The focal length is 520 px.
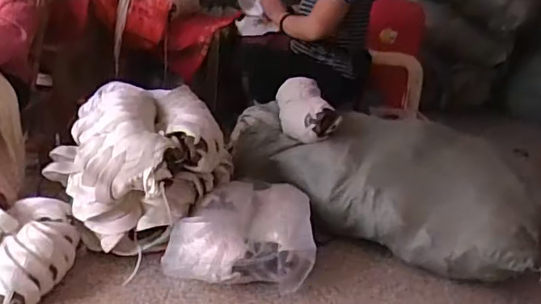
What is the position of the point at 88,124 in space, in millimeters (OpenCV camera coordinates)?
(-453, -69, 1308)

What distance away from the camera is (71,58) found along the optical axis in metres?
1.76

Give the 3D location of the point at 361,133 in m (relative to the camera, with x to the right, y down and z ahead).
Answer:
(0.253, -0.053, 1.467)

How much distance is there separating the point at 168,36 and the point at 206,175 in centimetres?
85.7

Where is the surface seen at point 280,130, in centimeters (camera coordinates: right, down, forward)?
(3.0, -6.7, 164.4)

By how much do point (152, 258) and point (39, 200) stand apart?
1.018ft

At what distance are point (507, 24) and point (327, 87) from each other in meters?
1.05

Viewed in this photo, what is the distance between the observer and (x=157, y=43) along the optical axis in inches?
79.16

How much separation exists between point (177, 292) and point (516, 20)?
80.81 inches

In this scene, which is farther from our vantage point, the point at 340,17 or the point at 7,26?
the point at 340,17

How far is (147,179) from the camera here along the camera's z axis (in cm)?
118.1

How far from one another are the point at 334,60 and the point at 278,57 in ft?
0.72

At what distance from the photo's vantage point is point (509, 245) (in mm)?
1218

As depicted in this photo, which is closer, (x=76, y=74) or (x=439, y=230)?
(x=439, y=230)

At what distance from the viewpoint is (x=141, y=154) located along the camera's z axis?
1.19 meters

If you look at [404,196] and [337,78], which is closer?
[404,196]

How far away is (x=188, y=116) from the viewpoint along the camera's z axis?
4.547 feet

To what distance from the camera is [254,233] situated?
1.23 m

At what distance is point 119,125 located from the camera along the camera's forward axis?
4.074 feet

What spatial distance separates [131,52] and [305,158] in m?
0.90

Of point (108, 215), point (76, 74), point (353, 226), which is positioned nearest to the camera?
point (108, 215)

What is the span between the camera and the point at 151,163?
1.18m

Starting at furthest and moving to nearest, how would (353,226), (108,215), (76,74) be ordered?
1. (76,74)
2. (353,226)
3. (108,215)
